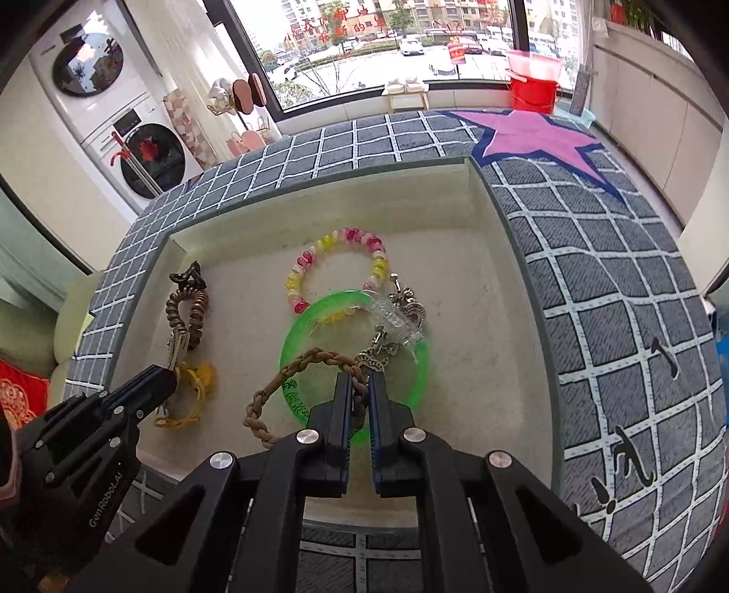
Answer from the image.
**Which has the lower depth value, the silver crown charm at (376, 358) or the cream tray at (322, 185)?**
the silver crown charm

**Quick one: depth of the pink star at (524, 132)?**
22.7 cm

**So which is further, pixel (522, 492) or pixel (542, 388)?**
pixel (542, 388)

